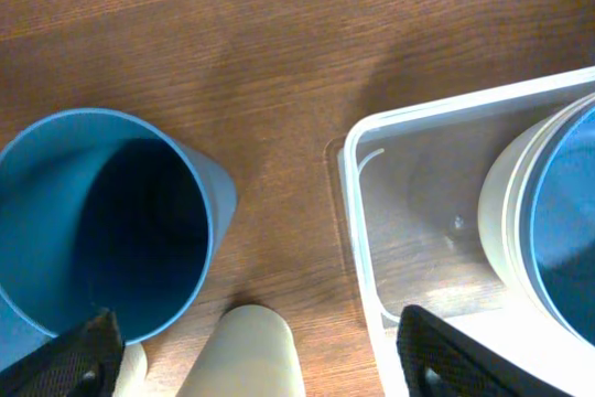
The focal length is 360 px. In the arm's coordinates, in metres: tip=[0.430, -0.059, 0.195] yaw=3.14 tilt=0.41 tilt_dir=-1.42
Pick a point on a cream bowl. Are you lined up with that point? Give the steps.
Cream bowl: pixel (499, 210)
Going straight down, the gripper lands at: (277, 227)
Gap right in the picture: about 0.142 m
Gap up in the picture: about 0.022 m
Picture right, in the arm's axes = (cos(yaw), sin(yaw)) = (cos(3.14), sin(3.14)) = (-1.000, 0.002)
Picture up, in the arm's axes = (-sin(yaw), cos(yaw)) = (-0.002, -1.000)
Move = gap right * picture right + gap up * picture up = 0.142 * (-1.000, 0.002) + 0.022 * (-0.002, -1.000) = (-0.142, -0.022) m
Goal = tip + move = (0.430, -0.059) + (-0.142, -0.022) = (0.288, -0.081) m
Distance to move = sqrt((-0.142)^2 + (-0.022)^2) = 0.144 m
Lined up (within 0.02 m)? 0.144 >= 0.02, so no
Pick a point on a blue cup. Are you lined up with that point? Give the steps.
Blue cup: pixel (98, 222)
Going straight down, the gripper lands at: (277, 227)
Gap right in the picture: about -0.106 m
Gap up in the picture: about 0.013 m
Picture right, in the arm's axes = (cos(yaw), sin(yaw)) = (cos(3.14), sin(3.14)) = (-1.000, 0.002)
Picture up, in the arm's axes = (-sin(yaw), cos(yaw)) = (-0.002, -1.000)
Move = gap right * picture right + gap up * picture up = -0.106 * (-1.000, 0.002) + 0.013 * (-0.002, -1.000) = (0.106, -0.013) m
Goal = tip + move = (0.430, -0.059) + (0.106, -0.013) = (0.536, -0.072) m
Distance to move = sqrt(0.106^2 + (-0.013)^2) = 0.107 m
Lined up (within 0.02 m)? 0.107 >= 0.02, so no
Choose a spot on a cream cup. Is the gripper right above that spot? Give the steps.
Cream cup: pixel (246, 358)
Going straight down, the gripper lands at: (277, 227)
Gap right in the picture: about -0.015 m
Gap up in the picture: about -0.061 m
Picture right, in the arm's axes = (cos(yaw), sin(yaw)) = (cos(3.14), sin(3.14)) = (-1.000, 0.002)
Picture up, in the arm's axes = (-sin(yaw), cos(yaw)) = (-0.002, -1.000)
Move = gap right * picture right + gap up * picture up = -0.015 * (-1.000, 0.002) + (-0.061) * (-0.002, -1.000) = (0.015, 0.061) m
Goal = tip + move = (0.430, -0.059) + (0.015, 0.061) = (0.445, 0.002) m
Distance to move = sqrt(0.015^2 + 0.061^2) = 0.063 m
Lined up (within 0.02 m)? 0.063 >= 0.02, so no
